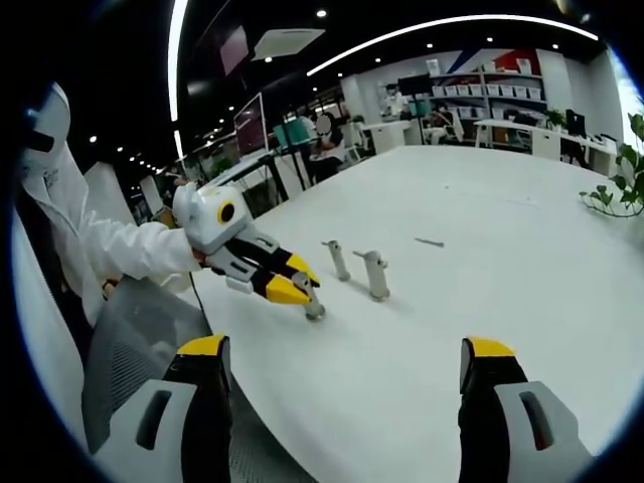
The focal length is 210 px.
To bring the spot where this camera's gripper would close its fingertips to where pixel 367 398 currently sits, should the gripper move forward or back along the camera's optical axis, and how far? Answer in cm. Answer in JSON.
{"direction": "forward", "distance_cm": 3.5}

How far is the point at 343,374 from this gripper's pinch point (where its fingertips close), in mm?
93

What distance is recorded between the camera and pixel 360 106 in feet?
15.772

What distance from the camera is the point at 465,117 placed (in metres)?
3.621

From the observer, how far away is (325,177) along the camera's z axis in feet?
8.326

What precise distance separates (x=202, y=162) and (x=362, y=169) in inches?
199.10

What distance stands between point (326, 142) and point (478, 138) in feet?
7.219

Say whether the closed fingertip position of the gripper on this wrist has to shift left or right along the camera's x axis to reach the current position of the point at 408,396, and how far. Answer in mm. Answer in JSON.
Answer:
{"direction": "right", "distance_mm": 62}

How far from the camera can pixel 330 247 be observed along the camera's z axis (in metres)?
0.280

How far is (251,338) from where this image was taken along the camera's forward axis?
0.844 ft

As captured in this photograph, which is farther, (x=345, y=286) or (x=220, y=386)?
(x=345, y=286)

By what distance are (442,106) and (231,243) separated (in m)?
5.672

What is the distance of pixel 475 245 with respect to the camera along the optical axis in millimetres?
287

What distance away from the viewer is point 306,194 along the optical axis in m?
0.724

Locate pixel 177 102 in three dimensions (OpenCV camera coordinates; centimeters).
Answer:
(-330.2, -303.1, 277.2)

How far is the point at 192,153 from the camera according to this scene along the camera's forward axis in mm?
4003

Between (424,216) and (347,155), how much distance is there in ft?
7.797

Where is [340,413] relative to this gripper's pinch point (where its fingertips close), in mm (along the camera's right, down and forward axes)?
(1, 91, 28)

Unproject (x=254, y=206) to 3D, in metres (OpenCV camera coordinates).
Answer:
(-0.851, -0.419, 2.118)

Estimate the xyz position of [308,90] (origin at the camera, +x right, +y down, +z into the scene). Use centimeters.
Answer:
(-25.0, -146.6, 160.8)

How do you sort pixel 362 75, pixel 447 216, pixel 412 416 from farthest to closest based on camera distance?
1. pixel 362 75
2. pixel 447 216
3. pixel 412 416

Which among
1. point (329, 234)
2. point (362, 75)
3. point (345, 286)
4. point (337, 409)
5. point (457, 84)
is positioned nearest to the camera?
point (337, 409)

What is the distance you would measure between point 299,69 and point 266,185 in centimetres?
124.8

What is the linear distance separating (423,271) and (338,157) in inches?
97.05

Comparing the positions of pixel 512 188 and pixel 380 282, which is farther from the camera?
pixel 512 188

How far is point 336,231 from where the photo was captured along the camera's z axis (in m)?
0.441

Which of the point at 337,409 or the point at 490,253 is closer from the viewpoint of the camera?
the point at 337,409
